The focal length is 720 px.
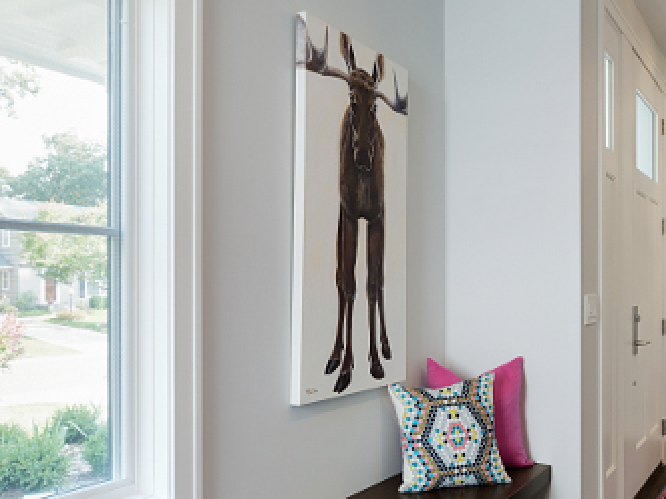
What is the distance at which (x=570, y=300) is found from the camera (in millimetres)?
2515

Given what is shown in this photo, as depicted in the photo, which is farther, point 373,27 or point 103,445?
point 373,27

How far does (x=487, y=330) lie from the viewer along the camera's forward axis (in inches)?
107

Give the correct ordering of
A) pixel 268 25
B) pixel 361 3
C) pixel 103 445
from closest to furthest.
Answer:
pixel 103 445 < pixel 268 25 < pixel 361 3

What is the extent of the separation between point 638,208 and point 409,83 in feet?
5.03

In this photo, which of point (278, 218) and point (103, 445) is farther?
point (278, 218)

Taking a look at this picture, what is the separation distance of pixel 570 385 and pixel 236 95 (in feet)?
5.04

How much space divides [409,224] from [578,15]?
983 millimetres

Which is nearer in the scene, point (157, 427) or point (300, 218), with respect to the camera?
point (157, 427)

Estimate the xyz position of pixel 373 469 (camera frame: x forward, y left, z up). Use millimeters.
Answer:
(2448, -142, -761)

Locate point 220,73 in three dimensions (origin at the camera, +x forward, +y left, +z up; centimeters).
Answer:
(190, 27, 44)

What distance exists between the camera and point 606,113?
9.35 feet

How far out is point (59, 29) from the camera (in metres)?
1.66

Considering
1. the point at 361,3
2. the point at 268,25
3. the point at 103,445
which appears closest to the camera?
the point at 103,445

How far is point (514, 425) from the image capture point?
2555 mm

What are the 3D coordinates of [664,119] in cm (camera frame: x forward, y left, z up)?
(409, -200, 79)

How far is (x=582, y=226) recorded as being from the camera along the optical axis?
2.52m

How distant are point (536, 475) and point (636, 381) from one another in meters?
1.26

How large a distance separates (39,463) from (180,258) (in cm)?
52

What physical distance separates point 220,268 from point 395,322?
2.70 ft

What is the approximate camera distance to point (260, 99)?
6.62 feet

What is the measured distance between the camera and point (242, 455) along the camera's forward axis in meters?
1.93

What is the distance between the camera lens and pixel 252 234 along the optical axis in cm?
198
